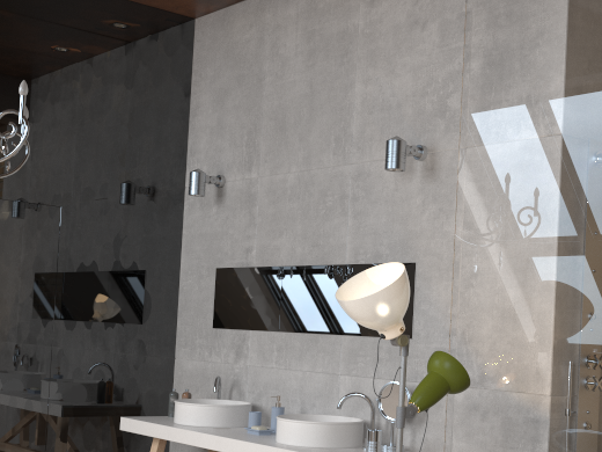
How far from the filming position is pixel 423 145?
16.8ft

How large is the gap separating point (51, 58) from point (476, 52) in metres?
3.29

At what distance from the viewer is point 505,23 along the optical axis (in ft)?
12.7

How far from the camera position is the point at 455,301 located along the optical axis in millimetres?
3923

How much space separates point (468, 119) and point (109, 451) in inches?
143

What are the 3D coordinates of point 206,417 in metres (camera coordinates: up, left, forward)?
(-1.06, 0.52, 5.70)

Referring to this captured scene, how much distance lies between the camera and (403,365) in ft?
11.8

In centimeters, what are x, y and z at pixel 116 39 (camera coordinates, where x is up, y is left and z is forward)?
(116, 115, 671)

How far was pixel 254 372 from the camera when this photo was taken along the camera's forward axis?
608 cm

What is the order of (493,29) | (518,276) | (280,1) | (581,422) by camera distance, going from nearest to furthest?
1. (581,422)
2. (518,276)
3. (493,29)
4. (280,1)

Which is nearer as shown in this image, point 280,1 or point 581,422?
point 581,422

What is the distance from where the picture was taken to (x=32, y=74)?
6372 mm

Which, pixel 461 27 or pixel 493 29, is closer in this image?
pixel 493 29

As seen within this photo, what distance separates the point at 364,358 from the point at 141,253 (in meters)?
2.03

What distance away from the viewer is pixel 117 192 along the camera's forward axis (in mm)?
6653

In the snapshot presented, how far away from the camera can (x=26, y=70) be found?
6348 millimetres

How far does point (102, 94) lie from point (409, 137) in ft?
7.57

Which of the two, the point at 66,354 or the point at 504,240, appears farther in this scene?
the point at 66,354

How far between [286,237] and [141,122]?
1436 millimetres

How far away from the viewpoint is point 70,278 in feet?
21.1

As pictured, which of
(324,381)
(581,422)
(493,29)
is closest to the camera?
(581,422)

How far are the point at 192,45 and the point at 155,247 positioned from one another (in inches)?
54.1

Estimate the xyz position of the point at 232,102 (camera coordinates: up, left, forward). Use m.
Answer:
(0.77, 0.42, 6.58)
